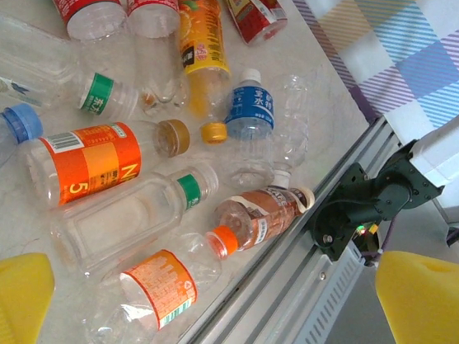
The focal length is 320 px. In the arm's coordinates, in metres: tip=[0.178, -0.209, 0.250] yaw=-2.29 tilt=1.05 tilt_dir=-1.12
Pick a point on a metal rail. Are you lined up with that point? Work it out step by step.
Metal rail: at (315, 279)
Spot straight below the gripper: (54, 296)
Gap right in the image ≈ 0.325 m
Gap up in the image ≈ 0.027 m
Image right, in the arm's axes = (cos(yaw), sin(yaw)) = (cos(-2.29), sin(-2.29)) = (-0.659, -0.752)
Image up, in the arm's axes = (-sin(yaw), cos(yaw)) = (0.752, -0.659)
Move = gap right * image right + gap up * image up = 0.325 * (-0.659, -0.752) + 0.027 * (0.752, -0.659) = (-0.194, -0.262) m
Goal = tip + move = (0.178, -0.209) + (-0.194, -0.262) = (-0.016, -0.471) m
Distance to move = sqrt((-0.194)^2 + (-0.262)^2) = 0.326 m
Lined up (within 0.02 m)? 0.326 >= 0.02, so no
